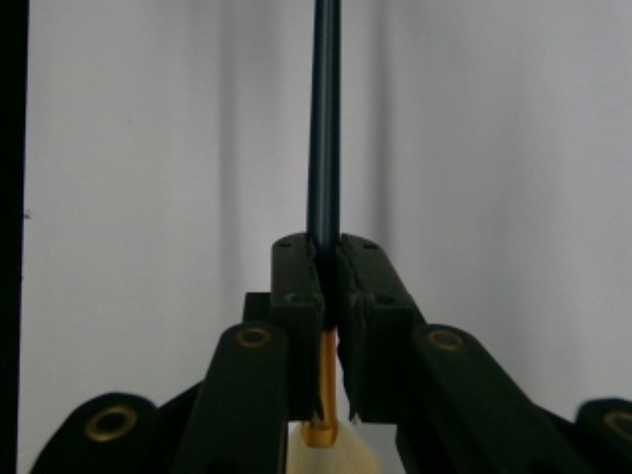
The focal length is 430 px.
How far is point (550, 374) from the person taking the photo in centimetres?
17.5

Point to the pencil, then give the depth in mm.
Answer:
(322,119), 89 mm

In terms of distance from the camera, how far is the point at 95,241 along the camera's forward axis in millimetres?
169

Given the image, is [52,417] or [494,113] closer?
[52,417]

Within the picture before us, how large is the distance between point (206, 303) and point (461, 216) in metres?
0.110

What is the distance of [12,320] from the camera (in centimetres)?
25.8

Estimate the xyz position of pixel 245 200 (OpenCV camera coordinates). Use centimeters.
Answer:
(-2.9, -1.5, 17.7)

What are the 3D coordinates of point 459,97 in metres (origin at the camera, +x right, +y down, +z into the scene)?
(0.061, -0.060, 0.191)

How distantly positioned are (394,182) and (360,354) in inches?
4.70

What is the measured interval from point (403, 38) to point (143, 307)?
0.527 ft

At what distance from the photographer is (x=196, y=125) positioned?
0.180m

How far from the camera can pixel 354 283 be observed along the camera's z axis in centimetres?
8.1

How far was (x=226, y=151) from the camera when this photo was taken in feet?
0.588

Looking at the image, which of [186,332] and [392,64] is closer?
[186,332]

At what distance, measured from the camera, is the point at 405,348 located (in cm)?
7.1

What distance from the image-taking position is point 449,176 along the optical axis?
185 mm
